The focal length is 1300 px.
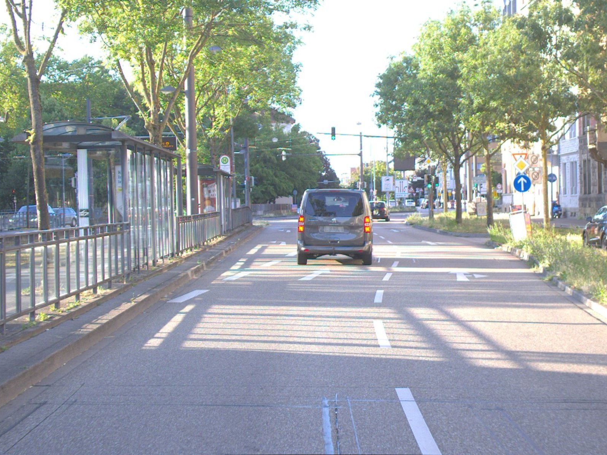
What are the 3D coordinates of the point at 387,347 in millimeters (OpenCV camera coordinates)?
(880, 1252, 13587)

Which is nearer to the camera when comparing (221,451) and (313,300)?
(221,451)

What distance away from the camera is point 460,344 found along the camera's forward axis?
1414 centimetres

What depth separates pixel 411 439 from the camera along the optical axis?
8446 millimetres

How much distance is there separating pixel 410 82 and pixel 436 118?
93.6 inches

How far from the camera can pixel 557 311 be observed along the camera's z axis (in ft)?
58.8

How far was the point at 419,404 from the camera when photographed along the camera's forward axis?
986 cm

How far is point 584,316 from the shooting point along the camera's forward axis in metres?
17.3

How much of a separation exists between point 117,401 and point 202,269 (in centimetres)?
1688

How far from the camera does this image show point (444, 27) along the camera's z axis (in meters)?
56.7

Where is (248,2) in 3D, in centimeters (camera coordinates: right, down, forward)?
(-127, -518, 3004)

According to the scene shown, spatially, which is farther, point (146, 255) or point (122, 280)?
point (146, 255)

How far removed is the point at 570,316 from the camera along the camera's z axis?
17.4 meters

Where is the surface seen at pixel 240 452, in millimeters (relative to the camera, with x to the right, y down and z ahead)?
(-382, 1355, 7903)

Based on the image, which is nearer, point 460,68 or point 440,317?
point 440,317

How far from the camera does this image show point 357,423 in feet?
29.4

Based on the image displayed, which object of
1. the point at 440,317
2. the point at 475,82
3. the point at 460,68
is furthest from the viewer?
the point at 460,68

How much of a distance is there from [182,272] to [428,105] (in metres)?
32.7

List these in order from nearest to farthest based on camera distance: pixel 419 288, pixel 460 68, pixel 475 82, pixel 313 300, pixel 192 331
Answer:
pixel 192 331, pixel 313 300, pixel 419 288, pixel 475 82, pixel 460 68

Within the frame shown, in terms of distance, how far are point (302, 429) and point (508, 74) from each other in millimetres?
37569

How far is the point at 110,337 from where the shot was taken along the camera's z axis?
14394 millimetres

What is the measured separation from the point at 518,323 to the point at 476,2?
141ft

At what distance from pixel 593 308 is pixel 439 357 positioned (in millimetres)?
6245
